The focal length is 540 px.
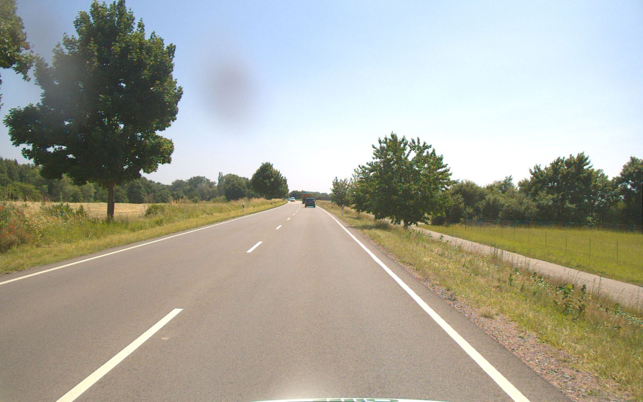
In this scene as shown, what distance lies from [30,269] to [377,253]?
8618 mm

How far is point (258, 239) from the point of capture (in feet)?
66.2

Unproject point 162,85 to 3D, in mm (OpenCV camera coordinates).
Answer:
(-7012, -4565, 23024)

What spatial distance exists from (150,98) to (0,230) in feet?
34.8

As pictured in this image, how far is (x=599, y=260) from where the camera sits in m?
25.4

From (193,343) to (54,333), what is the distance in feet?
5.44

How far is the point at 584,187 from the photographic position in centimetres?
5612

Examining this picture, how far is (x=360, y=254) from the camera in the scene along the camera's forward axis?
15.1m

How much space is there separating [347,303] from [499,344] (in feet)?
9.00

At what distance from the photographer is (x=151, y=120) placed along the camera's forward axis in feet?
75.5

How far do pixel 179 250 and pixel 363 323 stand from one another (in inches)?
393

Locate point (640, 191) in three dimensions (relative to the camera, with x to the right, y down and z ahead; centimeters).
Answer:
(3240, -60, 5589)

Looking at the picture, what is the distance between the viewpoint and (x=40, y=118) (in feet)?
78.1

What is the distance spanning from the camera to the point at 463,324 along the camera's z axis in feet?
21.7

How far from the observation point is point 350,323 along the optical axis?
672 centimetres

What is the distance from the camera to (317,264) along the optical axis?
41.5 feet

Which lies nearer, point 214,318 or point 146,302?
point 214,318

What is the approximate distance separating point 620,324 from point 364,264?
6074mm

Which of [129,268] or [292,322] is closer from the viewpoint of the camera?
[292,322]

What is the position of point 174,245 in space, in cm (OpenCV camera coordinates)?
(-490, 145, 1736)

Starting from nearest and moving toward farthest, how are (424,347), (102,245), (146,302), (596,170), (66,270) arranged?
(424,347)
(146,302)
(66,270)
(102,245)
(596,170)

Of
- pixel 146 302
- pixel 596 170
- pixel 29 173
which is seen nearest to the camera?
pixel 146 302

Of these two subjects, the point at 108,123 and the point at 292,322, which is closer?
the point at 292,322
